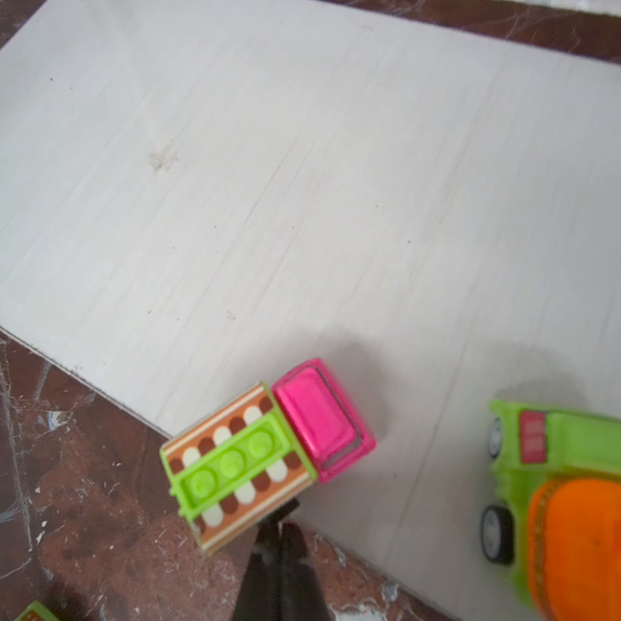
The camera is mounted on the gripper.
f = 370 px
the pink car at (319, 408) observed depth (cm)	8.7
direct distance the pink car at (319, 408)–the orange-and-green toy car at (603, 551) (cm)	5.7
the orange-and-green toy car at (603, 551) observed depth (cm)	6.7
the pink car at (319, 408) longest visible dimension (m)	0.026
